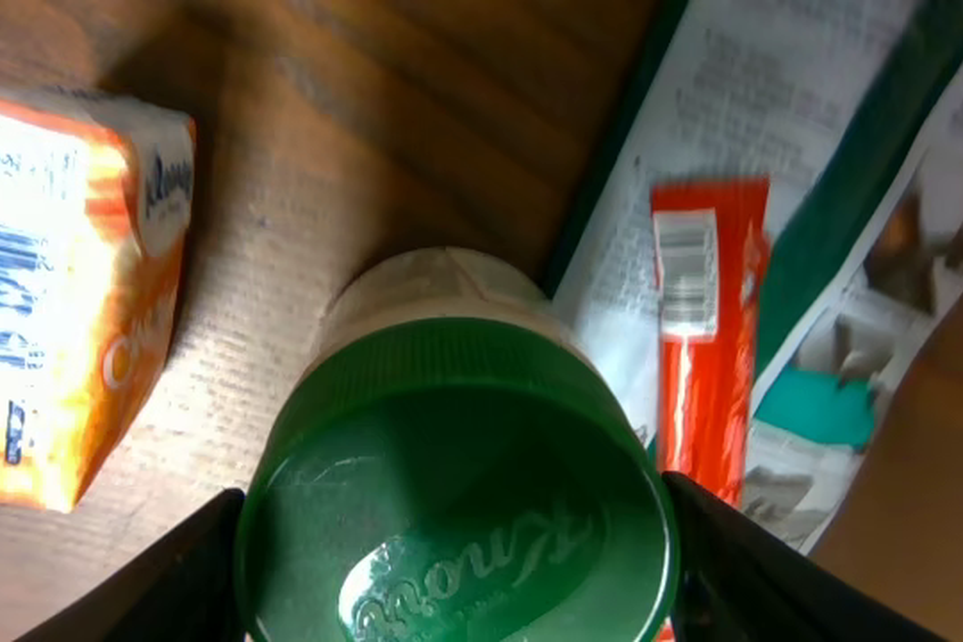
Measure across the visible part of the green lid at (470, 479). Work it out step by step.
Physical size ≈ 5.4 cm
Endpoints: (255, 479), (657, 479)
Size in pixels = 657 - 255 = 402 px
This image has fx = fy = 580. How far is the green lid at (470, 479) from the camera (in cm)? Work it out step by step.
Depth = focal length · physical size / size in pixels = 580 · 5.4 / 402 = 7.8 cm
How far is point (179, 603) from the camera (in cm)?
6.9
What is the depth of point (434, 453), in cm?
7.7
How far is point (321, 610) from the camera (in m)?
0.083
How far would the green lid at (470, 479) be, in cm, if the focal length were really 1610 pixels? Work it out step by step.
Depth = focal length · physical size / size in pixels = 1610 · 5.4 / 402 = 21.6 cm
